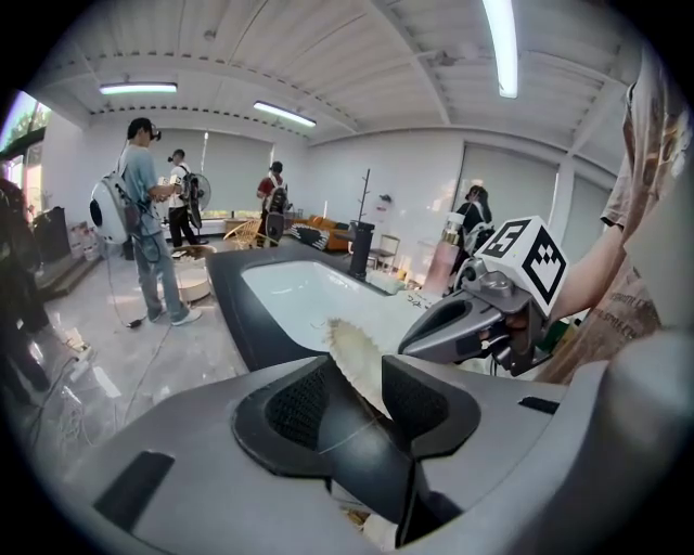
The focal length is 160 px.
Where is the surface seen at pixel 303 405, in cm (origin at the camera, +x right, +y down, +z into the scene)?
(-2.6, 6.7, 6.9)

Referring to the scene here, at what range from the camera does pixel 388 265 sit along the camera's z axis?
125.55 inches

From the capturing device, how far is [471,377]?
0.05m

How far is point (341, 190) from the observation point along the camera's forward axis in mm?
3733

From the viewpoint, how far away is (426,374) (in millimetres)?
65

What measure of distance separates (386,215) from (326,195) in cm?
184.9

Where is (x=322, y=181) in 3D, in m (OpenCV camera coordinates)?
(-0.833, -2.550, 4.034)

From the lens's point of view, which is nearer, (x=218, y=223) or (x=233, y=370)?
(x=233, y=370)

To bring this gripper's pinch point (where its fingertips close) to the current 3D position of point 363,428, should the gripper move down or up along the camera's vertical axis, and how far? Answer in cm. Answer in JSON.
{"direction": "down", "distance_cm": 12.1}

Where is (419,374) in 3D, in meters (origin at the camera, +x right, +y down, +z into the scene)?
(0.031, 0.046, 0.067)

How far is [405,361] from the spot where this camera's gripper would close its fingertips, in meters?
0.03

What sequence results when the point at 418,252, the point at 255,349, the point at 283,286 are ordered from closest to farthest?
the point at 255,349 → the point at 283,286 → the point at 418,252

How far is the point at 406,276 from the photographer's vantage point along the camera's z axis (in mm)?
2738

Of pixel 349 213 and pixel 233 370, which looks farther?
pixel 349 213

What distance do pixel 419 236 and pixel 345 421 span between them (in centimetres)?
306.4

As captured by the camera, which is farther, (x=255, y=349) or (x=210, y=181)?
(x=210, y=181)

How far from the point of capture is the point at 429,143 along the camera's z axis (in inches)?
94.27

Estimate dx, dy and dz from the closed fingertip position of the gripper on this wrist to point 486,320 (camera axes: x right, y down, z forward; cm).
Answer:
(10.7, -1.5, 0.7)

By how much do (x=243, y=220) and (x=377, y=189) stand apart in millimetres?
3239

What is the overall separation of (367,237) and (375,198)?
309.1 cm

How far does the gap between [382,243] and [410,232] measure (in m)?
0.56

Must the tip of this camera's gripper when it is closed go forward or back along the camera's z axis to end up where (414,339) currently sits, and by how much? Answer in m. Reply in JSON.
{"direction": "forward", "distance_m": 0.048}

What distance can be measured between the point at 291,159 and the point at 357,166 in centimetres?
209.1

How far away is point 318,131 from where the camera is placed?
11.443 ft

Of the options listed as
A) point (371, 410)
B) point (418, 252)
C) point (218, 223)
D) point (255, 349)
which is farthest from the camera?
point (218, 223)

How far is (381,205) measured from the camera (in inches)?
124.65

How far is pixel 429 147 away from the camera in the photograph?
241.3 centimetres
